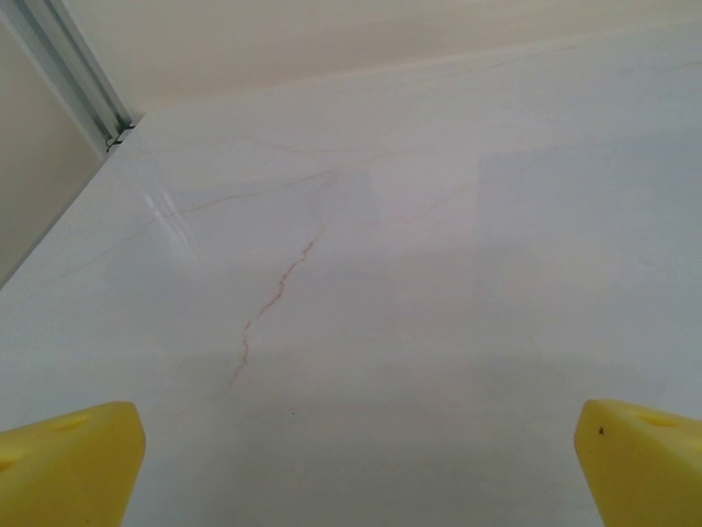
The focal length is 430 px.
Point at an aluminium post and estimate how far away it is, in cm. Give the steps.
Location: (78, 71)
Opposite edges: (49, 79), (89, 50)
Span in pixels = sqrt((89 - 49)^2 + (79 - 50)^2) = 49 px
True span: about 4.8 cm
Depth = focal length * true span / span in pixels = 430 * 4.8 / 49 = 42.1 cm
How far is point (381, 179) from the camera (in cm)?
28.0
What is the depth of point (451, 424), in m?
0.16
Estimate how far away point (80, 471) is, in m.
0.08
